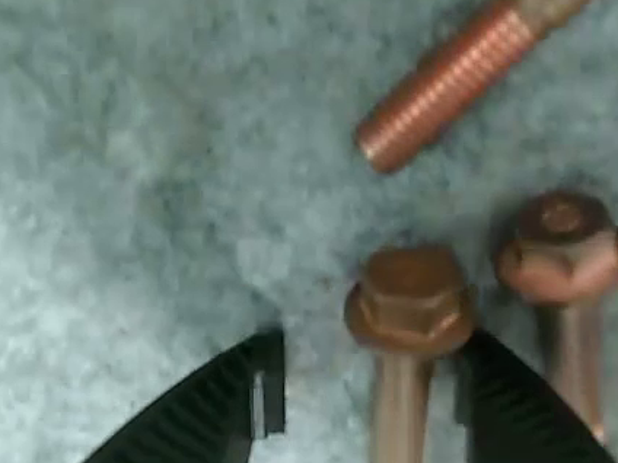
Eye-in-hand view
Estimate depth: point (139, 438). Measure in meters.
About 0.097 m.

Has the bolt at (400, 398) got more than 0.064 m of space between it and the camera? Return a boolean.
True

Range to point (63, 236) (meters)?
About 0.107 m.

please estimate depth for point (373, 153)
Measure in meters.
About 0.096 m.

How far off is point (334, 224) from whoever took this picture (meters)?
About 0.108 m.

